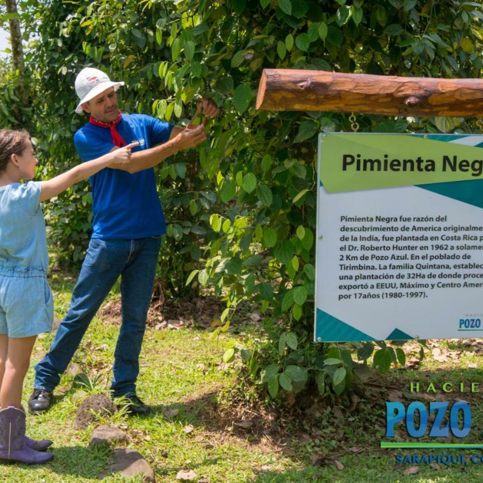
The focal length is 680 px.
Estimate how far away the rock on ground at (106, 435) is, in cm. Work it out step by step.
Edges: (89, 440), (129, 438)
Actual span: about 21.1 cm
Apparent span = sqrt((129 - 89)^2 + (440 - 438)^2) = 40 px
Distance from the camera = focal length * actual span / apparent span = 680 * 21.1 / 40 = 358.7 cm
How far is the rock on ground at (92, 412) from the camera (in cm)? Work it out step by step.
Edges: (74, 423), (112, 401)
Actual span: about 25.8 cm
Apparent span = sqrt((112 - 74)^2 + (423 - 401)^2) = 44 px
Distance from the camera = focal length * actual span / apparent span = 680 * 25.8 / 44 = 398.7 cm
